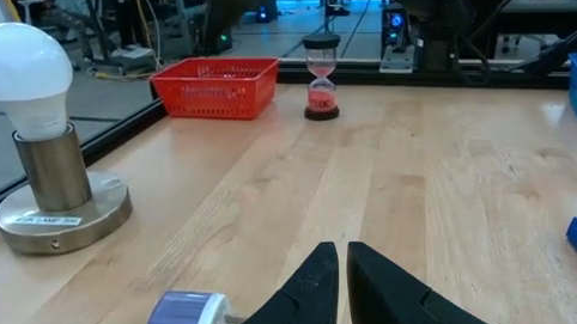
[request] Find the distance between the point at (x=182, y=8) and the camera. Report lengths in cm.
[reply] about 395.7 centimetres
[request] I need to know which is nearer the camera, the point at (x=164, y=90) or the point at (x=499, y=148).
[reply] the point at (x=499, y=148)
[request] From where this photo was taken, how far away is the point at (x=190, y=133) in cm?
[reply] about 49.1 centimetres
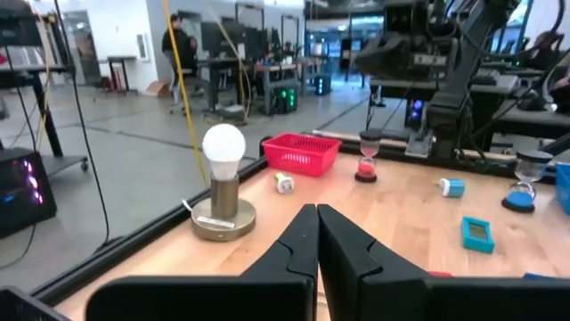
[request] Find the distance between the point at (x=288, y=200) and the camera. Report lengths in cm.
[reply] about 52.1 centimetres
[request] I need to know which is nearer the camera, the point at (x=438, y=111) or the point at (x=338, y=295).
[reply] the point at (x=338, y=295)
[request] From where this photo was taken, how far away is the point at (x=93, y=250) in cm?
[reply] about 163.5 centimetres
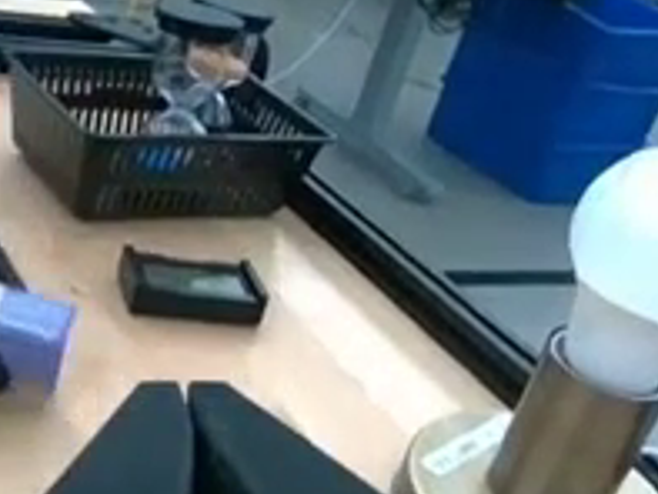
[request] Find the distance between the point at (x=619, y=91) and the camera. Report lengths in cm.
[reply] about 340.0 centimetres
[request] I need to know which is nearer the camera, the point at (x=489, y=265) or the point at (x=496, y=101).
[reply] the point at (x=489, y=265)
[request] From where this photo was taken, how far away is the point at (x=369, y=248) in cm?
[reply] about 58.7 centimetres
